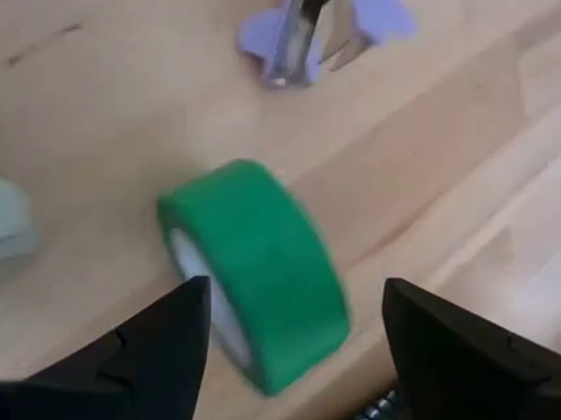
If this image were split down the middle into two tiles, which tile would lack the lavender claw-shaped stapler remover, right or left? Left
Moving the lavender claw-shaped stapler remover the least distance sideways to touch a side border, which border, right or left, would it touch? Right
